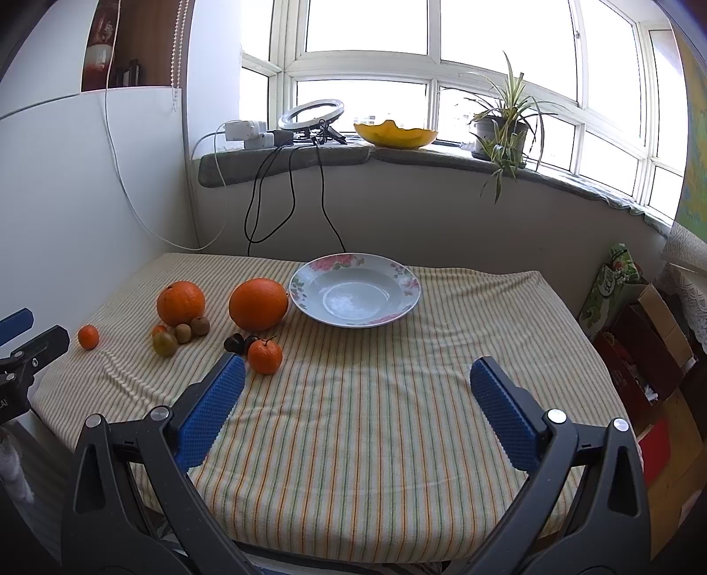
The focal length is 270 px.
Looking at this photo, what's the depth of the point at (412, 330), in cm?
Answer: 33.9
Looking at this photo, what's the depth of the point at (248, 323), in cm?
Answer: 30.3
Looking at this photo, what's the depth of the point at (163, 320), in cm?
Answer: 30.1
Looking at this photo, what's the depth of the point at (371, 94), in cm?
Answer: 108.2
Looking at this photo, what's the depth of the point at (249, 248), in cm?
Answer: 64.6
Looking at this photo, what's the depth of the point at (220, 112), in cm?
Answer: 62.2
